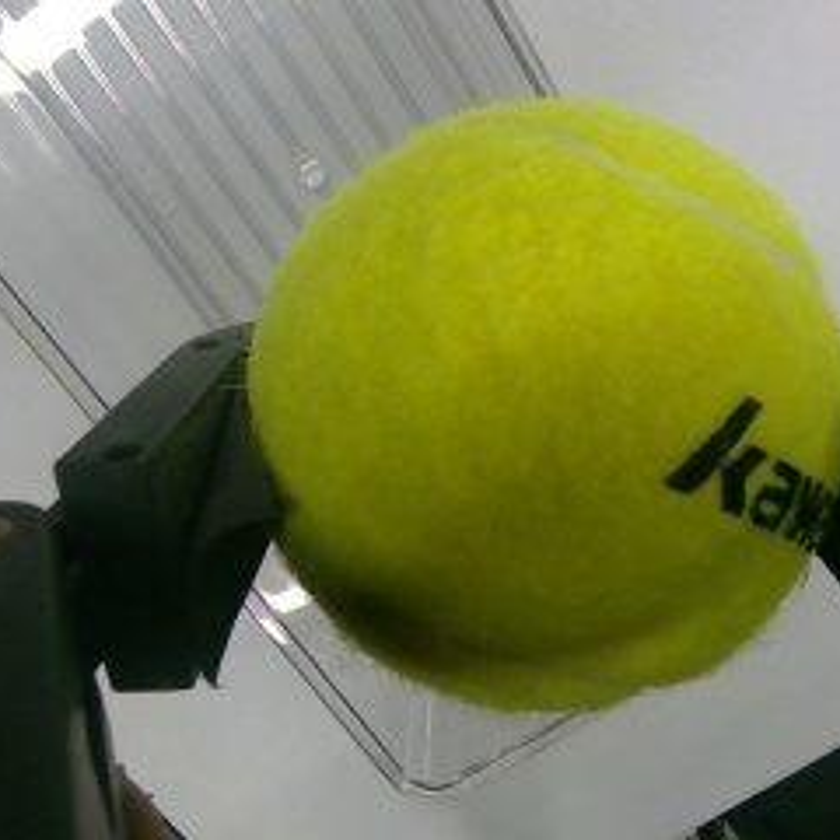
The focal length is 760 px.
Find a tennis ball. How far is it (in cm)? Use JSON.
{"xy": [554, 376], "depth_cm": 5.4}
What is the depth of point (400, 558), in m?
0.061
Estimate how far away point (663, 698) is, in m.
0.250
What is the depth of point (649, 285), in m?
0.055
